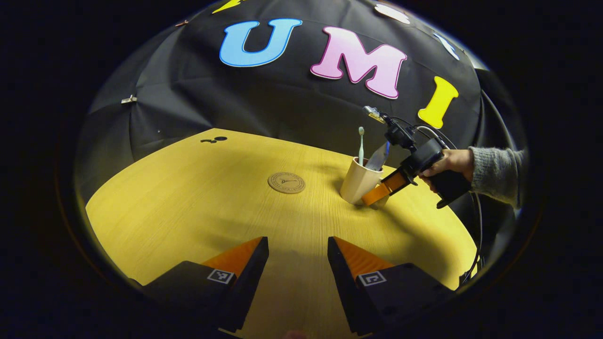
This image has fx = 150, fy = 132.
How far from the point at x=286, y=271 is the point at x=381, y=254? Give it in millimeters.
about 169 mm
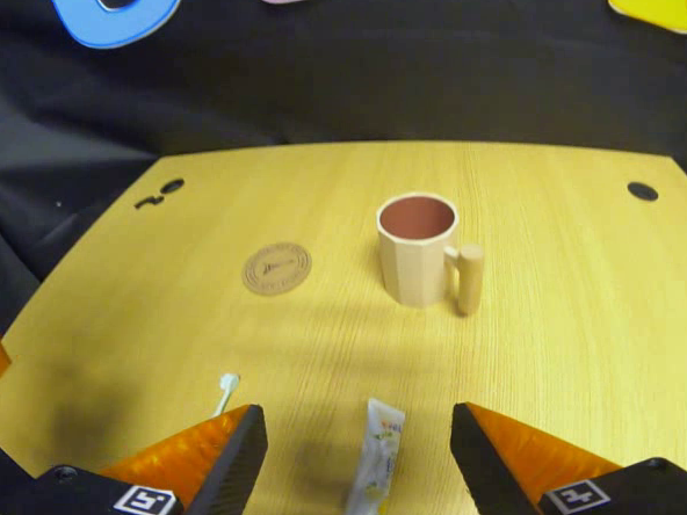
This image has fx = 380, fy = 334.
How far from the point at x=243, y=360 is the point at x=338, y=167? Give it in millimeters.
about 394 mm
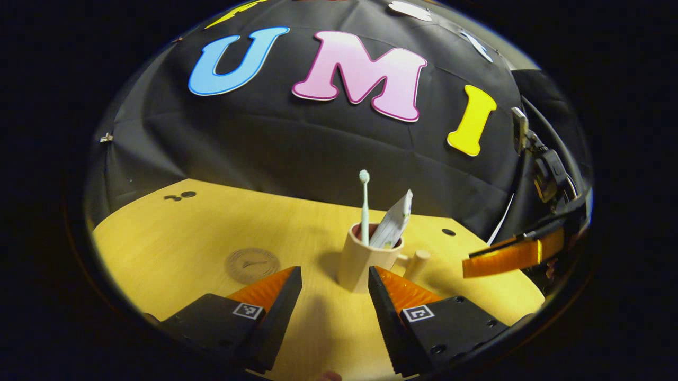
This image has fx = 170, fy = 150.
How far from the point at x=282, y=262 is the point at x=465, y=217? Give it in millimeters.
about 765 mm
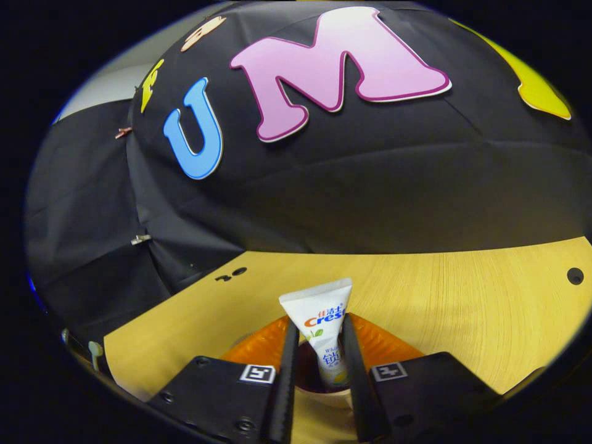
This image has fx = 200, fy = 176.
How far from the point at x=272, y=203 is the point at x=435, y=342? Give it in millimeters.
about 444 mm
